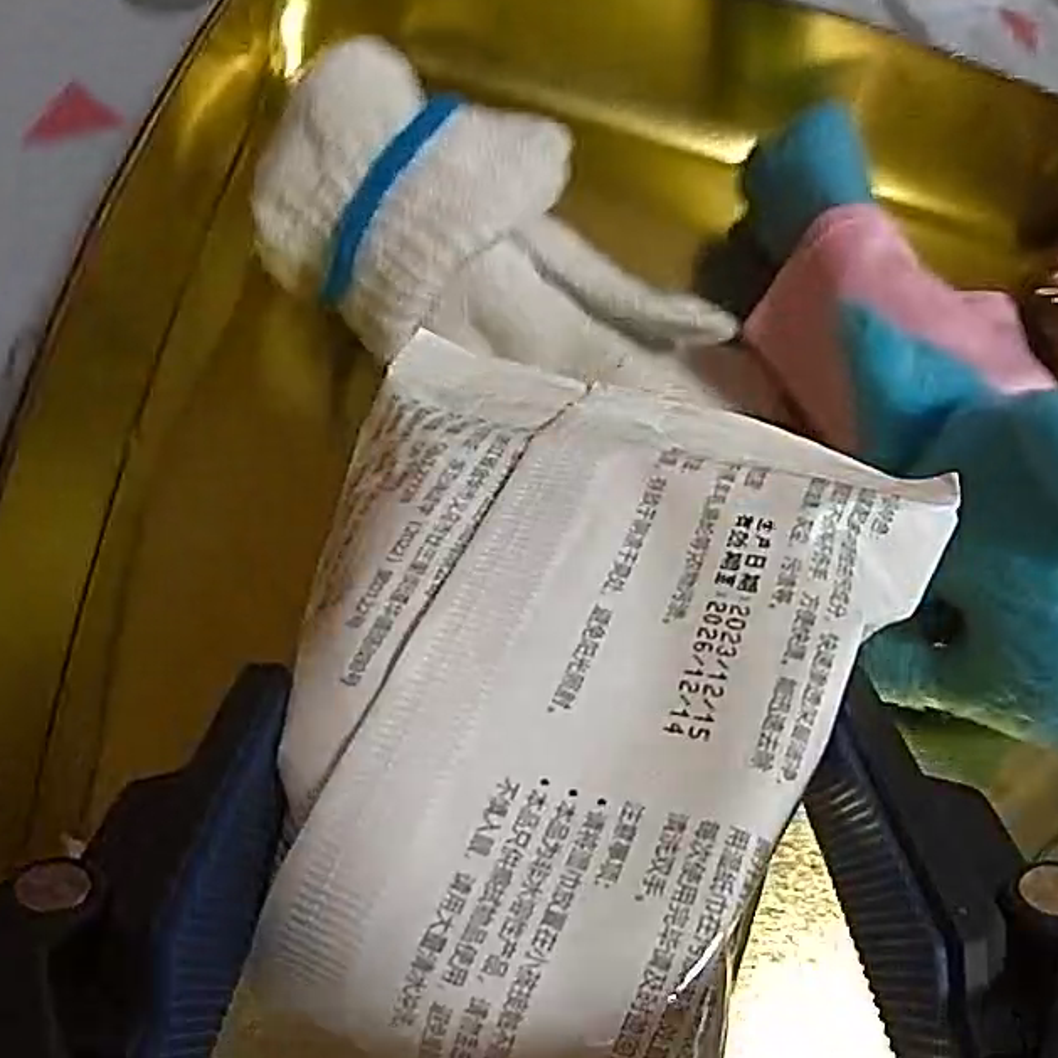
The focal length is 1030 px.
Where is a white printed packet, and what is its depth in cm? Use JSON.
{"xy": [559, 751], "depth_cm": 10.0}
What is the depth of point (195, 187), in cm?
20.3
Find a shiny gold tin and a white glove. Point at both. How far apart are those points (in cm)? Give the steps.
Shiny gold tin: pixel (155, 313), depth ≈ 19.1 cm
White glove: pixel (391, 212), depth ≈ 17.8 cm
Difference across the image ≈ 5.1 cm
Depth difference = 19.1 - 17.8 = 1.3 cm
Distance = √(difference across the image² + depth difference²) = √(5.1² + 1.3²) = 5.3 cm
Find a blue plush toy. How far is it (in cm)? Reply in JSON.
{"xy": [1030, 549], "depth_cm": 14.5}
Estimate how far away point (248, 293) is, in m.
0.22
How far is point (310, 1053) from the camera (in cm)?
8.9
